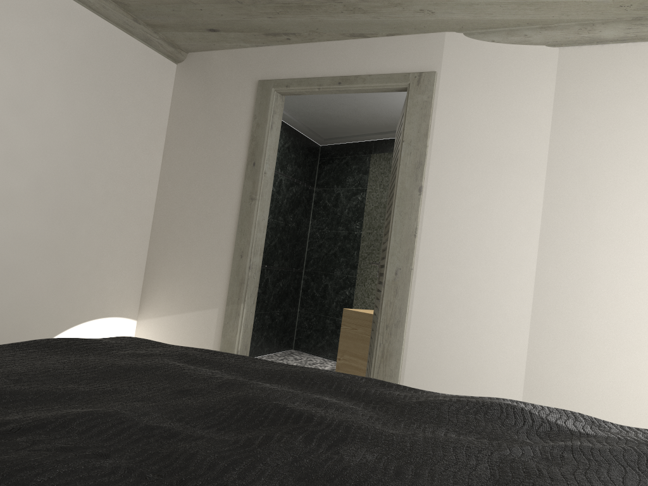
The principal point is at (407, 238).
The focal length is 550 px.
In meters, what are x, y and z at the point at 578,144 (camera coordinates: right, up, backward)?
(1.05, 0.57, -3.36)

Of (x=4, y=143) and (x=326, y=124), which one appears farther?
(x=326, y=124)

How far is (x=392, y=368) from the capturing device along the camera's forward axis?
3.54 metres

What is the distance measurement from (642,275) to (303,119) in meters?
4.50

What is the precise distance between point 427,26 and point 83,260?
2.92 m

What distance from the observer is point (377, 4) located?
11.2 ft

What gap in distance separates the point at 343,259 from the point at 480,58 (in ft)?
12.9

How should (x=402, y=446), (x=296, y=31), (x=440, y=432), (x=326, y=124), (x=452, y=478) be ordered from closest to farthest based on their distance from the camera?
(x=452, y=478), (x=402, y=446), (x=440, y=432), (x=296, y=31), (x=326, y=124)

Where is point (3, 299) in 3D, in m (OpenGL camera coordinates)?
(-2.49, -0.37, -3.41)

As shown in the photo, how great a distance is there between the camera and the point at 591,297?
3.23 m

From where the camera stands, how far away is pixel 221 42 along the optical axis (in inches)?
171

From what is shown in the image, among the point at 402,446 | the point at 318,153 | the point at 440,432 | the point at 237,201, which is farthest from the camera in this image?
the point at 318,153

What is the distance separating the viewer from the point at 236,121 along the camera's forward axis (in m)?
4.35

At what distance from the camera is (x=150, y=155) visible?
450 centimetres

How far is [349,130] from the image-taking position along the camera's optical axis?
6.70 meters

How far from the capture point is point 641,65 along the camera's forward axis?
10.7 feet

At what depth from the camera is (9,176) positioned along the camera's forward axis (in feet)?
11.1

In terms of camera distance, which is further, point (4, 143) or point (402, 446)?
point (4, 143)

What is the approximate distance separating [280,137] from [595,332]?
456 centimetres

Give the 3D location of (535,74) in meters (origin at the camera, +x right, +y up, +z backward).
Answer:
(0.82, 1.04, -3.50)

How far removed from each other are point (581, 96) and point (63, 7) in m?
3.37

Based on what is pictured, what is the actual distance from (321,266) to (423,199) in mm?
3923

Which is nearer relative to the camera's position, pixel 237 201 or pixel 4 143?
pixel 4 143
